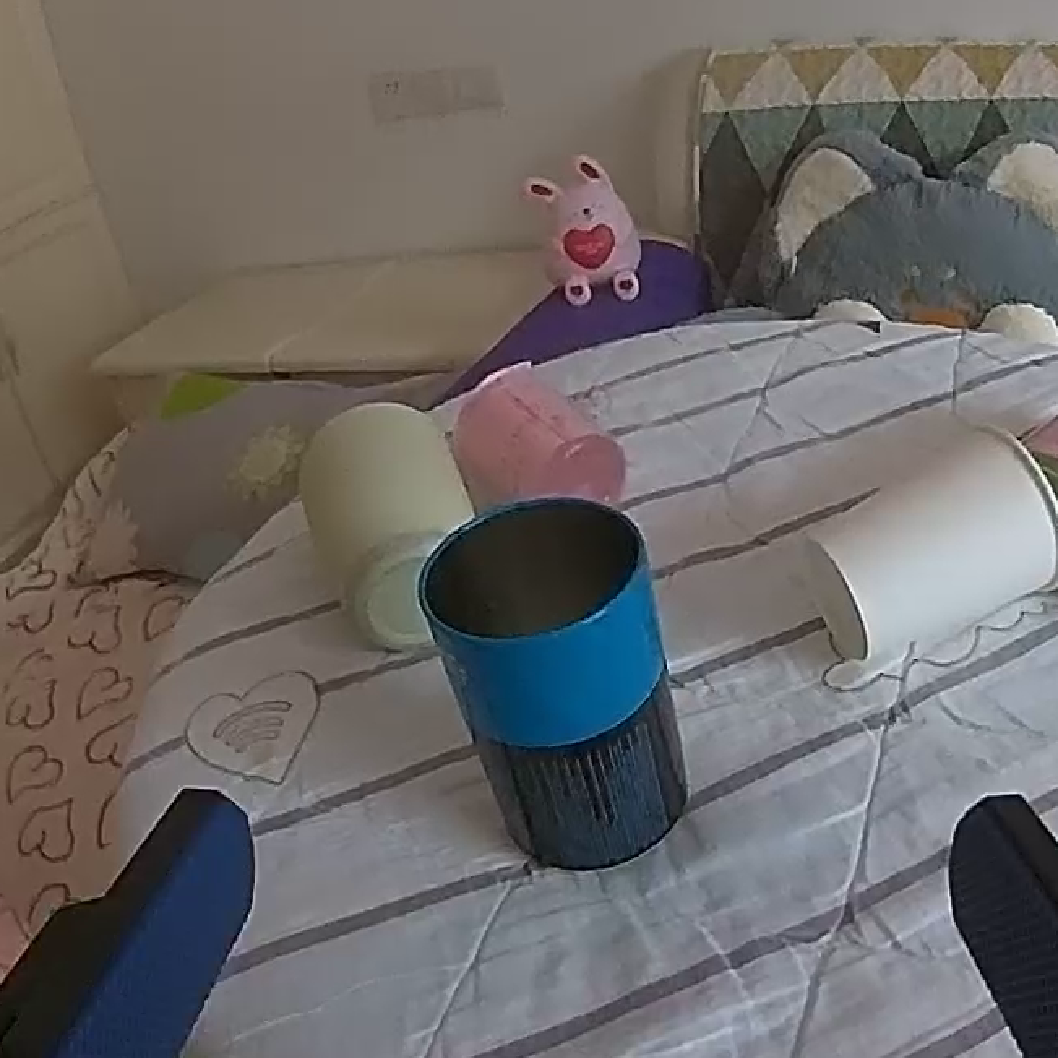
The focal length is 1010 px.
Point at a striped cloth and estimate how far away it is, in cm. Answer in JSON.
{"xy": [776, 969], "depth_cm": 27.1}
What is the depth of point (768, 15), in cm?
122.5
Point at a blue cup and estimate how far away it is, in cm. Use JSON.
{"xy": [560, 687], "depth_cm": 27.2}
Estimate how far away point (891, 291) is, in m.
1.00
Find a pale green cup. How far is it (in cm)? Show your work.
Position in the image: (380, 498)
Endpoints: (319, 556), (469, 499)
Span in pixels = √((469 − 319)² + (556 − 499)²) = 160 px
Physical span ≈ 7.0 cm
Distance from the camera = focal length × physical span ÷ span in pixels = 1010 × 7.0 ÷ 160 = 44.2 cm
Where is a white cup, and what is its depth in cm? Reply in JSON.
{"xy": [938, 555], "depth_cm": 34.9}
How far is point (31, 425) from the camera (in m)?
1.88
